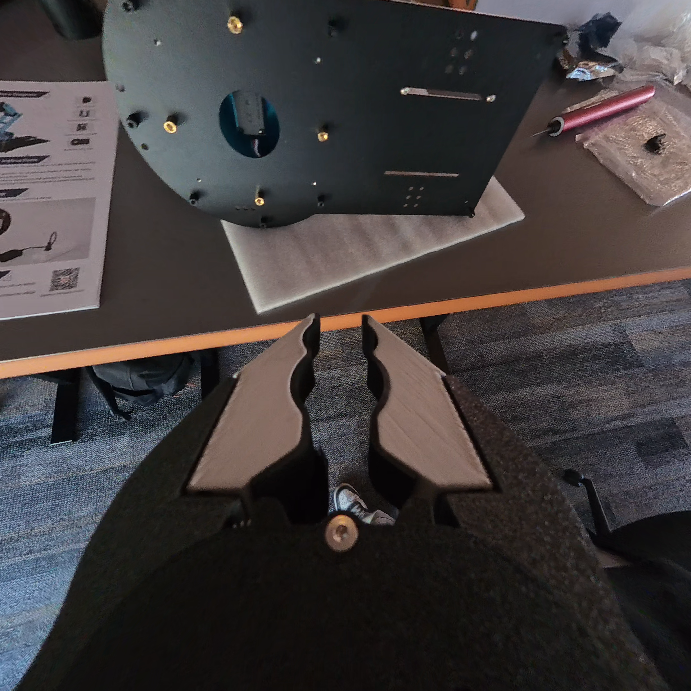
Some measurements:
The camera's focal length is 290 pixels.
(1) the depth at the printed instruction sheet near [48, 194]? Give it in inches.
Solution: Estimated at 10.5 in.
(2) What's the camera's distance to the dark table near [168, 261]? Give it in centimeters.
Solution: The dark table near [168, 261] sits about 25.3 cm away.
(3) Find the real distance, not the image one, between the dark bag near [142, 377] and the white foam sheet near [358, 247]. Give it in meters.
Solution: Looks like 0.976 m.
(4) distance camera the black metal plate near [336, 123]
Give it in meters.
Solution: Maybe 0.207 m.
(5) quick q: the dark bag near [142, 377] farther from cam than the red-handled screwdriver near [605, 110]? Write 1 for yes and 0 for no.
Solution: 1
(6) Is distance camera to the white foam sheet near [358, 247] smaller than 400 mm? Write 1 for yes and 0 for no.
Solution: 1
